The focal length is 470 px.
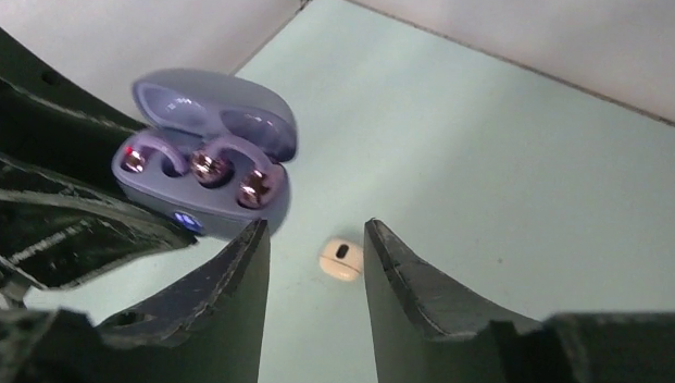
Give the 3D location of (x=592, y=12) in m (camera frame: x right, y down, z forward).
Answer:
(0.280, -0.196, 0.513)

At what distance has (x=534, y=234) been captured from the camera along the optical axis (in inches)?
20.74

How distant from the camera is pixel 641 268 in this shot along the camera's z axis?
1.580 ft

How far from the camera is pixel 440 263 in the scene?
53.8cm

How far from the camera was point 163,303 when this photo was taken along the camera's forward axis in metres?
0.081

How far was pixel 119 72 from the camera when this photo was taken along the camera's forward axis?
2.346 ft

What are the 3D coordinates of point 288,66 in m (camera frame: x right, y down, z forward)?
(-0.082, -0.207, 0.767)

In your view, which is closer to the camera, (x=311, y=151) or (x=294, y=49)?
(x=311, y=151)

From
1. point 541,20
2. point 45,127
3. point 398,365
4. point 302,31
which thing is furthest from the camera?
point 302,31

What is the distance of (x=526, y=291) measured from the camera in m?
0.500

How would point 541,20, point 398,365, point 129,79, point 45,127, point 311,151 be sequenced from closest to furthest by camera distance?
point 398,365
point 45,127
point 541,20
point 311,151
point 129,79

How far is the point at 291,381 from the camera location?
0.517 m

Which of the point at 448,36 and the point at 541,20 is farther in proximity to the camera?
the point at 448,36

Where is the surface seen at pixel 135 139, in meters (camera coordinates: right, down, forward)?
(-0.069, -0.018, 0.156)

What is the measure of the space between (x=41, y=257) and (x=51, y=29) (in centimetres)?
57.1

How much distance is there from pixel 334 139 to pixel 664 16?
39.7 cm

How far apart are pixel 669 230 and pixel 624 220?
0.130 feet

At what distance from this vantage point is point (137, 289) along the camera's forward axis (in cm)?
63.1

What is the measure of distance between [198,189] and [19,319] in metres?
0.120

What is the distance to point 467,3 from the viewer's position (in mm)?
630

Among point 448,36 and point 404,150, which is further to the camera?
point 448,36

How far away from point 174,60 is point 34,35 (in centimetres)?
21.8

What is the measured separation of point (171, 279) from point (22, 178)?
49.5cm
